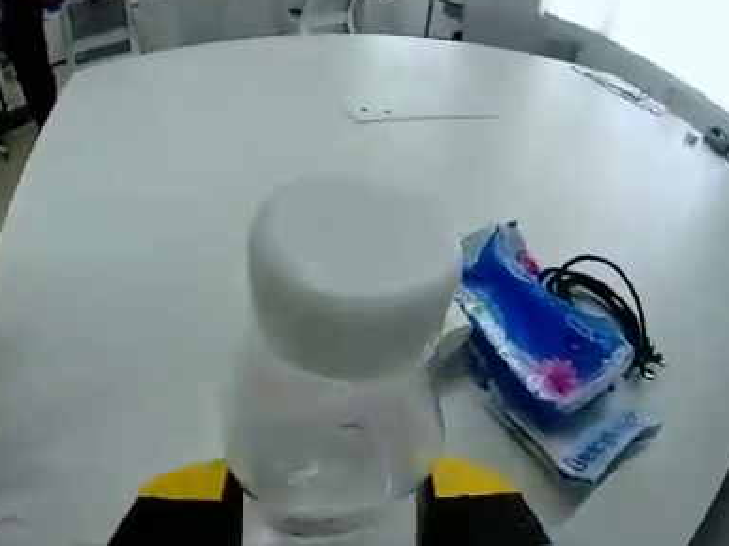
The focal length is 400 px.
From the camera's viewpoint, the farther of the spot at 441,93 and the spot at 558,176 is the spot at 441,93.
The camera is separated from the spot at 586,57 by 214.1 centimeters.
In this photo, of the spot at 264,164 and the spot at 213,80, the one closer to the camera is the spot at 264,164.
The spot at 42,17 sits 142.8 centimeters from the camera.
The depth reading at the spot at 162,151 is 40.9 centimeters.
